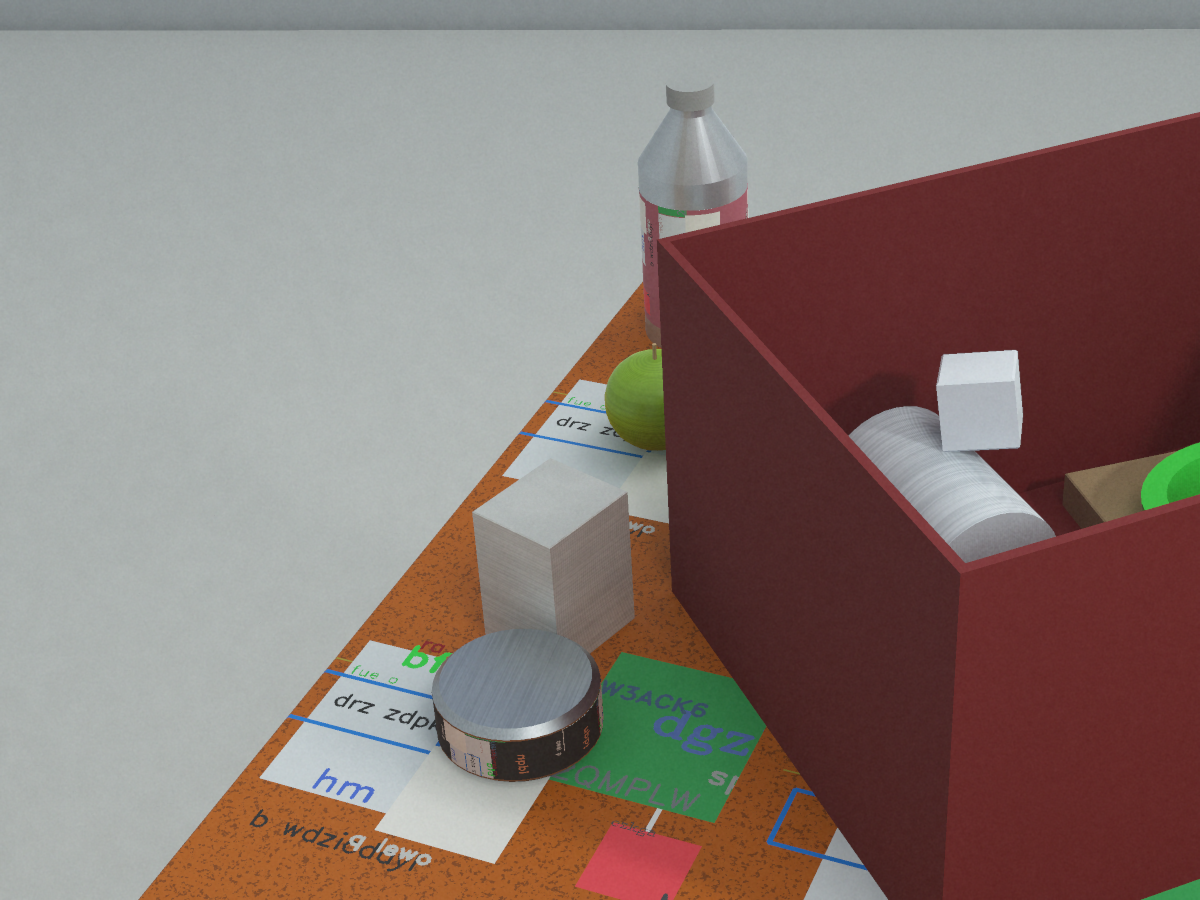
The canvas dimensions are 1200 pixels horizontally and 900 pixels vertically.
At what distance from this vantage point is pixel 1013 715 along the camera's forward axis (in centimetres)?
83.9

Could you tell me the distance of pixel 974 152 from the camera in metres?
3.416

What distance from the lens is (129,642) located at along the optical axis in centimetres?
245.8

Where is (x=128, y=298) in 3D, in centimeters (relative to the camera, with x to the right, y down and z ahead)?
(-72.1, -23.2, 315.8)

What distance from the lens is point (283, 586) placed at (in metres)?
2.533

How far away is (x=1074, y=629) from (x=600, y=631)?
33.6 cm

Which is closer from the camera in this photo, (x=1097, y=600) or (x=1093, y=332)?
(x=1097, y=600)

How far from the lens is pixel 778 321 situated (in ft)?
3.506

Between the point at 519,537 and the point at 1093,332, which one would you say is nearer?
the point at 519,537

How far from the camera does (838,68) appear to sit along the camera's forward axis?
3726 mm

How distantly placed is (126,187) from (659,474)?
2.433 m

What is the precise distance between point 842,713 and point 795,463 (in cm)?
11.8

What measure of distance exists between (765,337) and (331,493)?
1685 mm

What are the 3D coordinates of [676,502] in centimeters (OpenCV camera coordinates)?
(4.1, 2.8, 109.6)

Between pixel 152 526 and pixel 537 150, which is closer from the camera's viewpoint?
pixel 152 526

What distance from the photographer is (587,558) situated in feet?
3.509

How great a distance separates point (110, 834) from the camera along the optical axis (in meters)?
2.189
